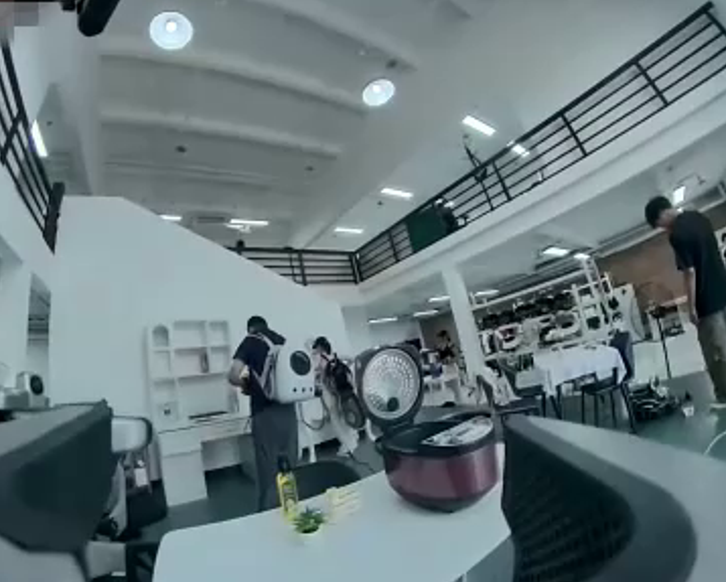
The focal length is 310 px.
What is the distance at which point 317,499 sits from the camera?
92.3 cm

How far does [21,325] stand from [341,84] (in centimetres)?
644.9

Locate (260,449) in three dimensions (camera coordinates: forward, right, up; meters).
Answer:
(1.962, -0.687, -1.137)

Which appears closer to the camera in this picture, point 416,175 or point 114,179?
point 114,179

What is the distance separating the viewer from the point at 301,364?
2.02 m

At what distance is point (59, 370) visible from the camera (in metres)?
2.26

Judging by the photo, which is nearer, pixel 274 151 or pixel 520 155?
pixel 520 155

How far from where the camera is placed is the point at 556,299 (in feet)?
13.91

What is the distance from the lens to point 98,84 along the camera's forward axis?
3.30 metres

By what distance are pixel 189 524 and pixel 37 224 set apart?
3589 mm

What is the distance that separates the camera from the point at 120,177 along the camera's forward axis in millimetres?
5269

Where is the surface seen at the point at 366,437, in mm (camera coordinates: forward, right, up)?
(4261, 92, -2107)

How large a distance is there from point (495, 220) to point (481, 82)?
8.291ft

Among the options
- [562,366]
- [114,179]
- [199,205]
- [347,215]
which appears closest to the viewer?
[562,366]

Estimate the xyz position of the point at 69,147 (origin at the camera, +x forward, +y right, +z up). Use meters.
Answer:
(3.066, -4.420, 2.224)

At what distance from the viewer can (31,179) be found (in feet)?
6.39

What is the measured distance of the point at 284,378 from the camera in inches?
76.35

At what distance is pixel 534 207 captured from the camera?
4.14 meters

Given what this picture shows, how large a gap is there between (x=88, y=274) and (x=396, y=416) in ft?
12.23

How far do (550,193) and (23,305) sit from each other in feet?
20.24

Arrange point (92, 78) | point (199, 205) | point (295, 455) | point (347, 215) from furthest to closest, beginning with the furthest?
point (347, 215) → point (199, 205) → point (92, 78) → point (295, 455)

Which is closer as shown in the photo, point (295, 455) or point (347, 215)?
point (295, 455)

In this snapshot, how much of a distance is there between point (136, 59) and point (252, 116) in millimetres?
2516
